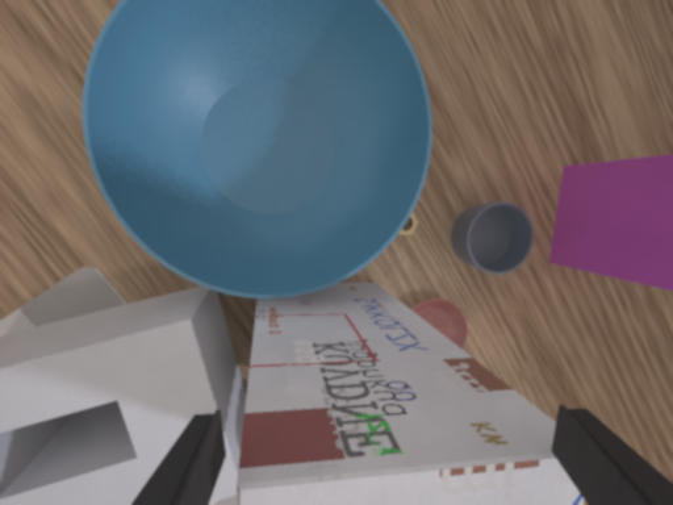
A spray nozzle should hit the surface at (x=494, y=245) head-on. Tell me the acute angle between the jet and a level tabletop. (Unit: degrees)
90°
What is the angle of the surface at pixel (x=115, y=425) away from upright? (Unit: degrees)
0°
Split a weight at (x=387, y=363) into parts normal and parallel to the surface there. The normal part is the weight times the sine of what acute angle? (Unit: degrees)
0°
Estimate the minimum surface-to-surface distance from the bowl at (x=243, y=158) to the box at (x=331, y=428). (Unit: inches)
0.2 inches
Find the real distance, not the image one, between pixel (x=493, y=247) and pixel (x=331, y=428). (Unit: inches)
8.7 inches
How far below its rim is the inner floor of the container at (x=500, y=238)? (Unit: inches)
0.8 inches
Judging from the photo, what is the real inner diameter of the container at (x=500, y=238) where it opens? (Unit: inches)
1.8 inches
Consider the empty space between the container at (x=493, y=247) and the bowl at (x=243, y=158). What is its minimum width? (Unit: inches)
2.3 inches
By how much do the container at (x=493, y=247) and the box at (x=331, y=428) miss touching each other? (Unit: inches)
2.4 inches
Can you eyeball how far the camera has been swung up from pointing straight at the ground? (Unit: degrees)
13°
